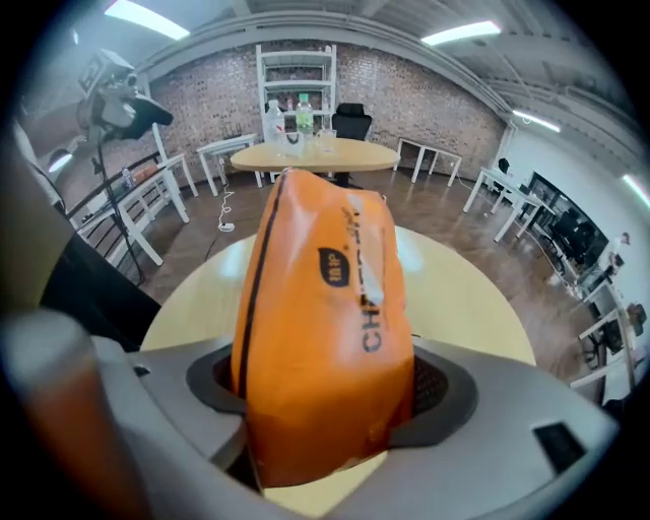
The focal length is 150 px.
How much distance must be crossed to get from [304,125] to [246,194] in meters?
1.942

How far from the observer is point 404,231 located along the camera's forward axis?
0.913 feet

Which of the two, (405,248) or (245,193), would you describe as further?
(245,193)

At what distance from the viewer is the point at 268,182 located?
227.6cm

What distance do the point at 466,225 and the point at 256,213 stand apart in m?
2.727

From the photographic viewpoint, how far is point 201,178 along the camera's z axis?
2.425m

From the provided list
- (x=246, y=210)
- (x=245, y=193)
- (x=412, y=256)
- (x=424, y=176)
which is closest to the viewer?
(x=412, y=256)

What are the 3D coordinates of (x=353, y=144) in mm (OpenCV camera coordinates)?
(184, -736, 868)

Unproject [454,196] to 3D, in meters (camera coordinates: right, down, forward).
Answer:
(2.454, -1.147, 2.306)

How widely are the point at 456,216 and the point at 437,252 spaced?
235.3 centimetres

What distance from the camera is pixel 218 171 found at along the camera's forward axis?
87.04 inches

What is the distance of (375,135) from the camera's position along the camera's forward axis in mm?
2503

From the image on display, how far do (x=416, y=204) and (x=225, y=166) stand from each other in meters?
3.434

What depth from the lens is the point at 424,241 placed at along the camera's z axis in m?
0.258

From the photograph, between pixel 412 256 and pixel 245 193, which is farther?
pixel 245 193

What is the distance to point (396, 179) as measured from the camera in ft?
8.387

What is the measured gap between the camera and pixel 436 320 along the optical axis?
0.155m
